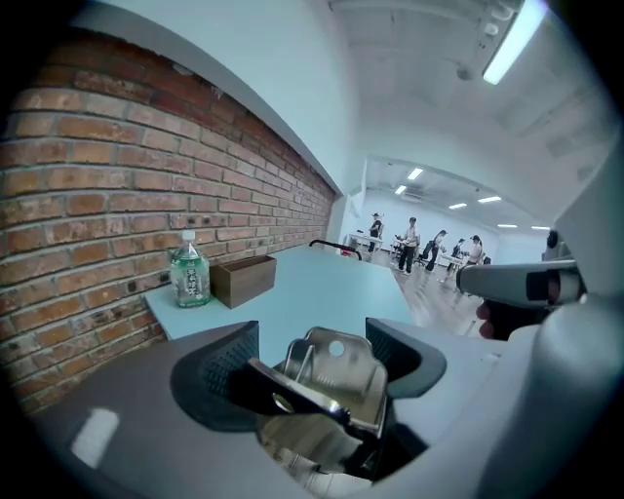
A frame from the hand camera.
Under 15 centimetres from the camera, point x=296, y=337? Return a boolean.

False

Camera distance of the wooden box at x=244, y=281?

37.1 centimetres

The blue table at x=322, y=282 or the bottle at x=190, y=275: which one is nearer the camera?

The bottle

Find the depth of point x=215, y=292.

37.2 centimetres

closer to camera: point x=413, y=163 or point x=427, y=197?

Point x=413, y=163

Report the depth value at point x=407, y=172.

389.8 centimetres

